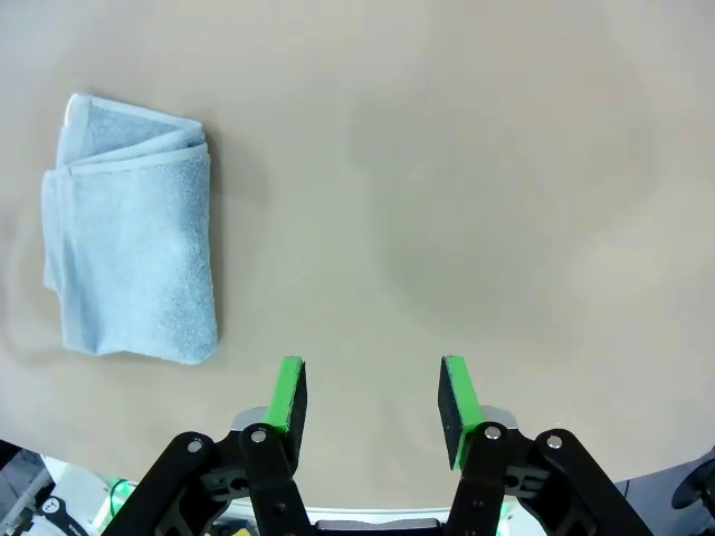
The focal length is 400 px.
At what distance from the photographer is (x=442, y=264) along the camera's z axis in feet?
0.955

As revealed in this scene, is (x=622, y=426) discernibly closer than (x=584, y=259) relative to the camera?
No

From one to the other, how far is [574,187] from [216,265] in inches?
10.99

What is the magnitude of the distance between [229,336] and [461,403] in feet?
0.801

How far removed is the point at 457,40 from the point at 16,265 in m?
0.460

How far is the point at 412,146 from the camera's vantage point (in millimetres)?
269

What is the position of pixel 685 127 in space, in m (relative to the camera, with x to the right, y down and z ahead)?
(0.274, -0.124, 0.245)

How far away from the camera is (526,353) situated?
30.8 cm

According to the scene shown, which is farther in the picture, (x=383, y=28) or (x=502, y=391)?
(x=502, y=391)

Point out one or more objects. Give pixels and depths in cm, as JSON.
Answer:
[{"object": "light blue-grey terry towel", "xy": [132, 260], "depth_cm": 30.0}]

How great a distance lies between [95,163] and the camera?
0.906 feet

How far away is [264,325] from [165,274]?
8.9 centimetres

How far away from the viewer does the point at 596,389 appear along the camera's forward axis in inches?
12.41

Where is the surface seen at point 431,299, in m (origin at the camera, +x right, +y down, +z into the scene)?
(0.054, 0.019, 0.299)

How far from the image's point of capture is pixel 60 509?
0.461 metres

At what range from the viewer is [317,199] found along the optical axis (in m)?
0.283

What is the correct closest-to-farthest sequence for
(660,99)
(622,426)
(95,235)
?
1. (660,99)
2. (95,235)
3. (622,426)

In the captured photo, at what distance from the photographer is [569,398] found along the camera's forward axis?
319mm
